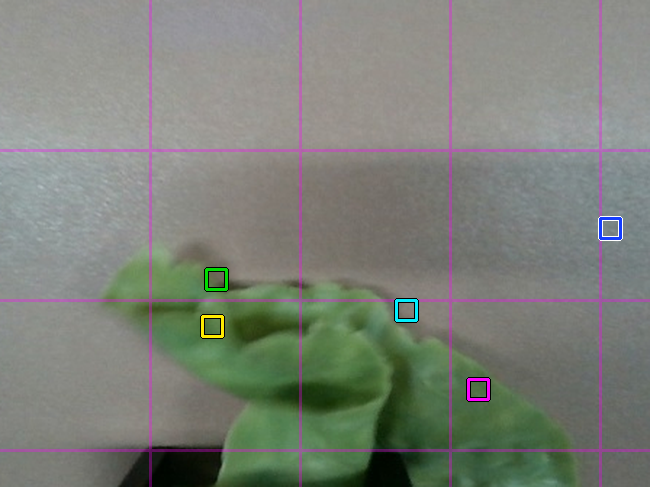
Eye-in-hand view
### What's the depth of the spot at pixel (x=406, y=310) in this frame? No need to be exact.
14 cm

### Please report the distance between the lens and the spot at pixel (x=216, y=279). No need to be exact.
14 cm

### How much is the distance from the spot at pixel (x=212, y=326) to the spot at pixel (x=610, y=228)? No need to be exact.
10 cm

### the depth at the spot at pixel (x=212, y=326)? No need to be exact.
13 cm

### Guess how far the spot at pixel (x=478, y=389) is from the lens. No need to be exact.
14 cm

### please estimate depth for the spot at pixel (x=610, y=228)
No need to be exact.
14 cm

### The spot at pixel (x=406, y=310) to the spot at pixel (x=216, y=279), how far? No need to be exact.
5 cm

